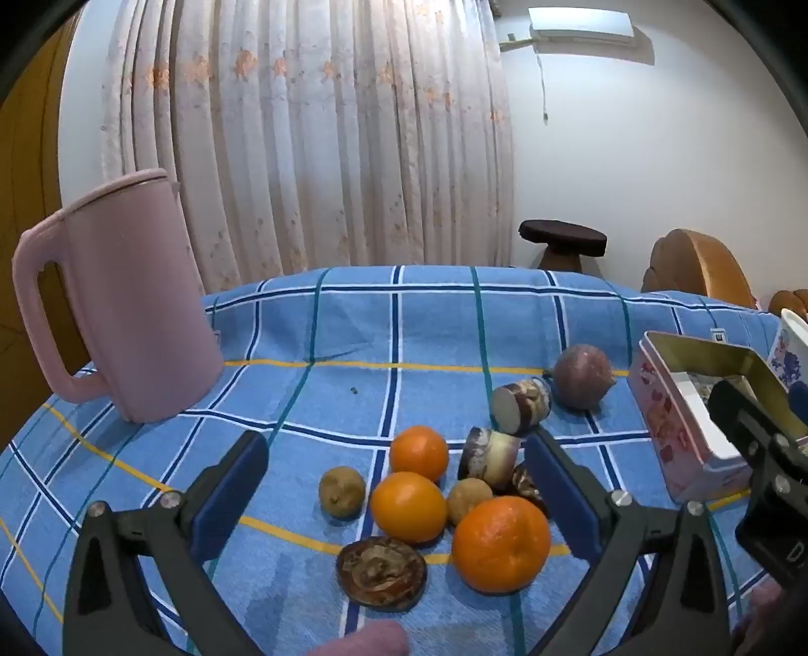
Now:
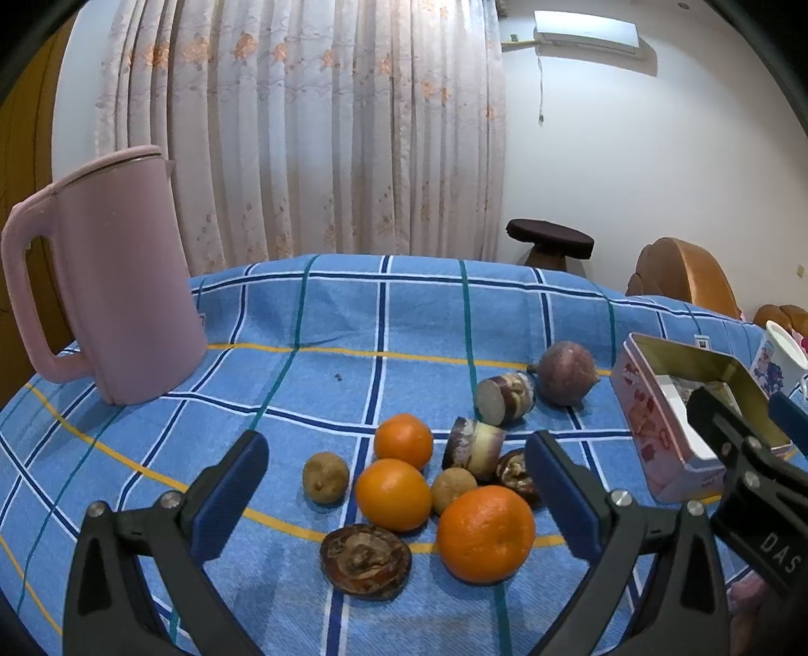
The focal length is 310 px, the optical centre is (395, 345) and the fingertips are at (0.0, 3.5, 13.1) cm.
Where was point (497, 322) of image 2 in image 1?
[511, 328]
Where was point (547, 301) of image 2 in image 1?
[560, 303]
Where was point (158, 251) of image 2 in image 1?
[171, 272]
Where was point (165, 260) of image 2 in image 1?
[176, 280]
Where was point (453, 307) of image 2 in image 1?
[466, 315]
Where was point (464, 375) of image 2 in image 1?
[479, 383]
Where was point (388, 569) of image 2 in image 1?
[403, 581]
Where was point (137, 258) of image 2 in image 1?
[149, 280]
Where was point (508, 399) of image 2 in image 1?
[523, 406]
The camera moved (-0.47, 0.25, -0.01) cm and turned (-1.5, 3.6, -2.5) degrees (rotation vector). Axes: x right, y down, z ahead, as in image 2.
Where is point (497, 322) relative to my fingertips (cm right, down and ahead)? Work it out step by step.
Same point in image 1: (511, 328)
Lens distortion: small
Without the rotation = (511, 328) rotated by (1.5, -3.6, 2.5) degrees = (490, 325)
Shift in x = 490 - 497 = -7 px, too small to triangulate
Estimated depth ≈ 27.0 cm
Right of the camera ≈ 9.3 cm
Down from the camera ≈ -2.1 cm
Offset = (right, down, depth) - fingertips = (9.3, -2.1, 27.0) - (0.0, 3.5, 13.1) = (9.3, -5.6, 13.9) cm
If I closed now, would that point be between the fingertips? no
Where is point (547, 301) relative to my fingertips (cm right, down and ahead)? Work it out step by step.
Same point in image 1: (560, 303)
Lens distortion: too large to triangulate
Estimated depth ≈ 27.0 cm
Right of the camera ≈ 14.6 cm
Down from the camera ≈ -4.3 cm
Offset = (right, down, depth) - fingertips = (14.6, -4.3, 27.0) - (0.0, 3.5, 13.1) = (14.6, -7.8, 13.9) cm
If I closed now, would that point be between the fingertips? no
